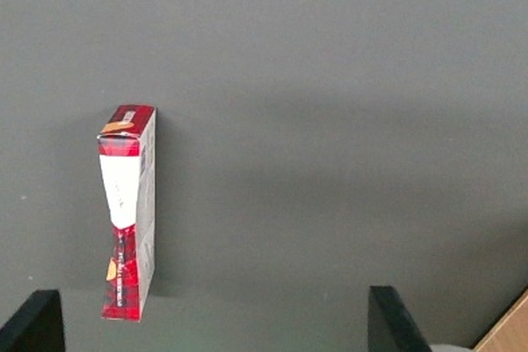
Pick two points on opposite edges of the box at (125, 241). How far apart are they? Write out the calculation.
Real size ≈ 22.7 cm
Edge pixels: (125, 318), (127, 105)
Size in the image = √((127 − 125)² + (318 − 105)²) = 213 px
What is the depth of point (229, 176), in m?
0.610
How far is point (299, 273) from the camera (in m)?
0.648
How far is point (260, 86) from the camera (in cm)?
57.7
